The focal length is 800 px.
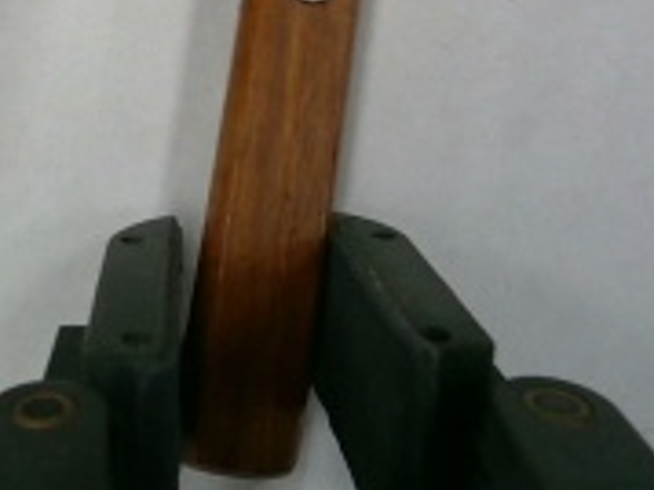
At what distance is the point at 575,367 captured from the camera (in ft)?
0.38

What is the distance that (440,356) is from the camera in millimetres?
70

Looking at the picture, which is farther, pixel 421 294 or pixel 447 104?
pixel 447 104

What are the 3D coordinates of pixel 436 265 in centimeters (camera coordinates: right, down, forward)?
(1.4, 0.3, 11.3)

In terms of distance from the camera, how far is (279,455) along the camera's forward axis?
8.8 centimetres

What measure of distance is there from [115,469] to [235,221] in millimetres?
30

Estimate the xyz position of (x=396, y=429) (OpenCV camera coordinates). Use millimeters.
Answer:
(6, 17, 74)

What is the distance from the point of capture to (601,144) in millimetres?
115

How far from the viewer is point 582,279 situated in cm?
11.5

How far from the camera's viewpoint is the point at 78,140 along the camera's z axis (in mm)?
106

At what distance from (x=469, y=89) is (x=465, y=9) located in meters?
0.01

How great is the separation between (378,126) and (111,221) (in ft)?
0.13

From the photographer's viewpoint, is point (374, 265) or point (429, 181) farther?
point (429, 181)

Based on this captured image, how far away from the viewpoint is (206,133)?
0.11 metres

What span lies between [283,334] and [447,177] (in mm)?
37

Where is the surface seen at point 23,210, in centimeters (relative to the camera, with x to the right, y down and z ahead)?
(-4.2, -0.5, 10.6)

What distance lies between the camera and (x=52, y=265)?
0.350 feet

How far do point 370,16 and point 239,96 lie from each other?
0.103 ft

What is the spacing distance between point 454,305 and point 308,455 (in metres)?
0.04

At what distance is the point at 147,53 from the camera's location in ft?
0.35

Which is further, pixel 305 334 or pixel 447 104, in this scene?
pixel 447 104
